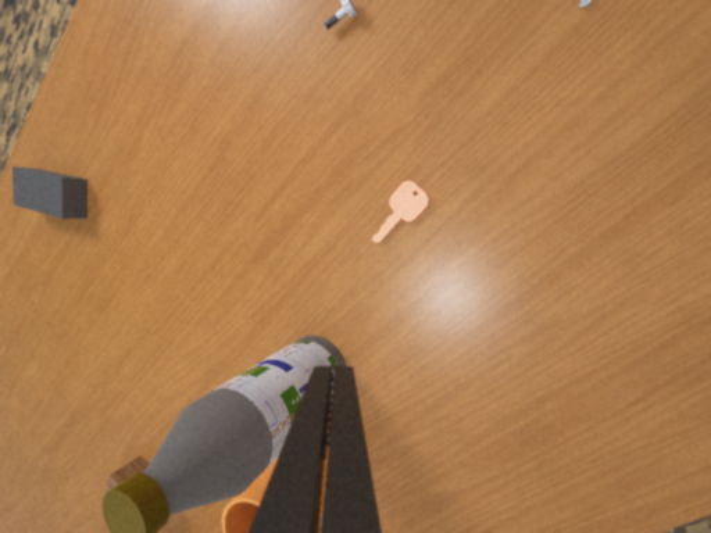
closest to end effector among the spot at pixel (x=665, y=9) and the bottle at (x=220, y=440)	The bottle at (x=220, y=440)
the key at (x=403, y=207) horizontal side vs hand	Right
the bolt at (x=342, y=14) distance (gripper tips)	26.8 cm
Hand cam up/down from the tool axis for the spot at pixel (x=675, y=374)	Down
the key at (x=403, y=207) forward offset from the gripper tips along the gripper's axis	17.0 cm
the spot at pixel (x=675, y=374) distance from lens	24.3 cm
